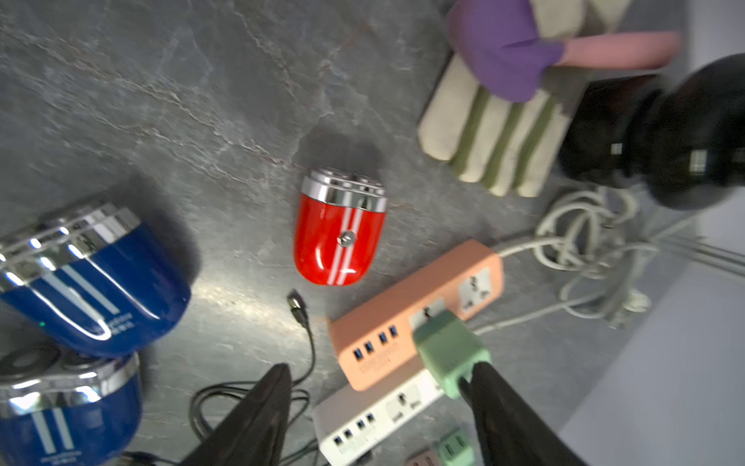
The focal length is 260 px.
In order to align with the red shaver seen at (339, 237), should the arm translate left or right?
Left
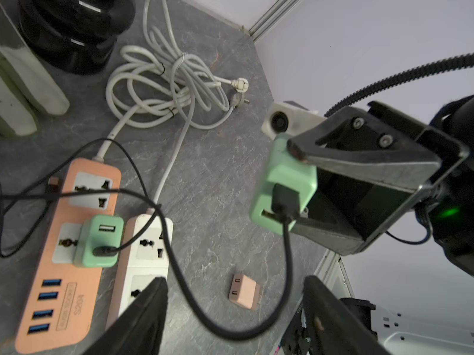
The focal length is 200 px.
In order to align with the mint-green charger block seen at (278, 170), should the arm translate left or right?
Right
